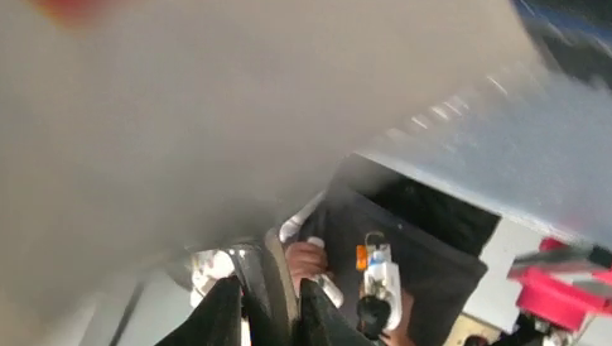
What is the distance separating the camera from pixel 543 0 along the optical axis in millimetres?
260

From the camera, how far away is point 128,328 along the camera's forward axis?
2803 millimetres

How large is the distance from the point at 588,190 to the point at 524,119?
0.441 ft

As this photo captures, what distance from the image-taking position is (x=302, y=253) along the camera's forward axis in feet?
3.36

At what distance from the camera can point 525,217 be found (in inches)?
26.77

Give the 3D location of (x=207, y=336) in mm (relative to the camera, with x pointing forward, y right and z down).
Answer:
(96, -18, 29)

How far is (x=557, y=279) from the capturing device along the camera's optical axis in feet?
2.76

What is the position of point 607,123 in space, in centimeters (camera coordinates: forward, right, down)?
(34.3, 18.2, -2.9)

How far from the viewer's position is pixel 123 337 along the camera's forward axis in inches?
110.44

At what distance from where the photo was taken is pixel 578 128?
36.7 cm

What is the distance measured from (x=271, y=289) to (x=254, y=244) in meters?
0.01

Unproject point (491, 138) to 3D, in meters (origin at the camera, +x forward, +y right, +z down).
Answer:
(0.462, 0.151, -0.028)

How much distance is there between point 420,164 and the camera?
2.146 feet

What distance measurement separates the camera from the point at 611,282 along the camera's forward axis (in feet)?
2.48
